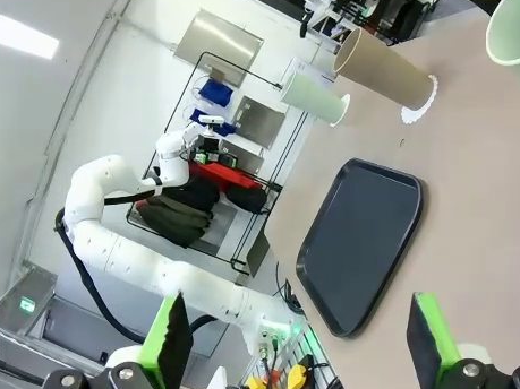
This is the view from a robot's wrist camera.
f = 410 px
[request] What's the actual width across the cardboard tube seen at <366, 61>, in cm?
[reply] 7.1 cm
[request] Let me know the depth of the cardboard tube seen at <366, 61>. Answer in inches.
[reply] 23.7 in
